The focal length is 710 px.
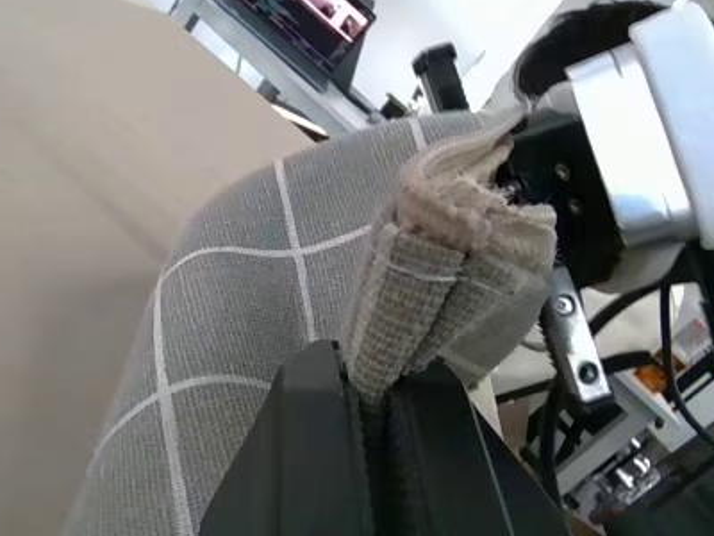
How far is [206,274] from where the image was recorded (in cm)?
15.1

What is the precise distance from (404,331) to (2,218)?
162mm

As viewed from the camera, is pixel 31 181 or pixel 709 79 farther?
pixel 31 181

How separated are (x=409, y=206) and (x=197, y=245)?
9.7cm

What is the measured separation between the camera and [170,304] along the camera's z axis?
0.475 feet

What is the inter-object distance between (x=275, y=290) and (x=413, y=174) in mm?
75

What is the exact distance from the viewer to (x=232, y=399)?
118mm

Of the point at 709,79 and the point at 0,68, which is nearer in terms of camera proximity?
the point at 709,79

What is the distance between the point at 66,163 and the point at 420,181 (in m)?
0.21

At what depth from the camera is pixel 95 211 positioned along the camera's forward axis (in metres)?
0.24

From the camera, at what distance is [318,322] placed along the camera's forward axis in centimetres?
13.6

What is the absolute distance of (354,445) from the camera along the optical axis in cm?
6.8

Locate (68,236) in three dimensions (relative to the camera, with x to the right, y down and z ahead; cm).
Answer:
(-8.9, -1.0, 21.2)

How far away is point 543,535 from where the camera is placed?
6.4cm

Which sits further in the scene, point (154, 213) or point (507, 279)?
point (154, 213)

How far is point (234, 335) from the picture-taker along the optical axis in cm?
13.4

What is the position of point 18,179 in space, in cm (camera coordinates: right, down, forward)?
(-10.8, -2.9, 21.8)

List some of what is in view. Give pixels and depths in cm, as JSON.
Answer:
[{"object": "checked fabric", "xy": [249, 324], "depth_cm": 13.6}]
